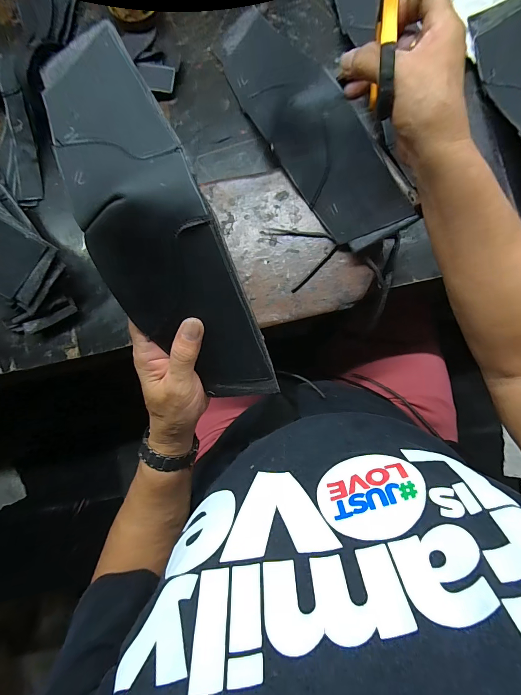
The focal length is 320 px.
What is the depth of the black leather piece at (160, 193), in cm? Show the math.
Opposite edges: (66, 47), (227, 396)
Real size ≈ 27.7 cm
Size in pixels = √((227 - 66)² + (396 - 47)²) = 384 px
Distance from the camera = focal length · real size / size in pixels = 320 · 27.7 / 384 = 23.1 cm
